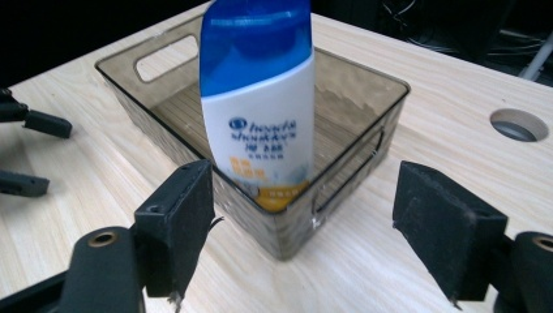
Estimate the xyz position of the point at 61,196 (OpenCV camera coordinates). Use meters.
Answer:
(-0.211, 0.039, 0.277)

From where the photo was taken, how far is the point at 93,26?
0.697m

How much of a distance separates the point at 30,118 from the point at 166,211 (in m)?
0.339

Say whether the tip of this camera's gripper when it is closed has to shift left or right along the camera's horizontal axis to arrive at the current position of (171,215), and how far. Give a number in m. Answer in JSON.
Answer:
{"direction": "left", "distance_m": 0.033}

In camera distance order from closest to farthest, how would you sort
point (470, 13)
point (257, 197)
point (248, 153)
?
point (248, 153), point (257, 197), point (470, 13)

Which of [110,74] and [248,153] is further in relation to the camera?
[110,74]

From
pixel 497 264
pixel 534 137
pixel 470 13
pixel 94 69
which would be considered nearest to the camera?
pixel 497 264

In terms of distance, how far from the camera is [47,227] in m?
0.255

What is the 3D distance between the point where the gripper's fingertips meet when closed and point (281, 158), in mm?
40

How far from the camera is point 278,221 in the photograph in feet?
0.530

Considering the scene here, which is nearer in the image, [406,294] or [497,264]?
[497,264]

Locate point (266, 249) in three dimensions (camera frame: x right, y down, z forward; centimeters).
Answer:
(-0.7, 7.2, 21.8)

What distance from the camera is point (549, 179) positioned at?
0.240 m

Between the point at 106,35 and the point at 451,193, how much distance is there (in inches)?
34.28

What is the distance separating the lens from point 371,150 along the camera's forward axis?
0.224 m

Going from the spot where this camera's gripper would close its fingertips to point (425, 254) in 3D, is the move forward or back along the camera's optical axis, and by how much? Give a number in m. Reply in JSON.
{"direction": "back", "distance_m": 0.028}

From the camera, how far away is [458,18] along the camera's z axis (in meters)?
1.271

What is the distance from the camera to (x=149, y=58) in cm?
43.6

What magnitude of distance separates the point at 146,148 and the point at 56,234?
112 millimetres

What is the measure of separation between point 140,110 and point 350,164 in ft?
0.587

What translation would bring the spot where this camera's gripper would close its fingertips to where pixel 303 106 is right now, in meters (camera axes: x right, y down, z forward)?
(0.004, -0.030, 0.019)

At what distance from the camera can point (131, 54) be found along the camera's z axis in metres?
0.303

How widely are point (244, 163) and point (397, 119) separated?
141 millimetres

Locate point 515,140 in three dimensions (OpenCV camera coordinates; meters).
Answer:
(0.234, -0.016, 0.275)

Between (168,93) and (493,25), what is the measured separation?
127.0cm

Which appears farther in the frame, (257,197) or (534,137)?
(534,137)

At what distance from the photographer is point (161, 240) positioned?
66 mm
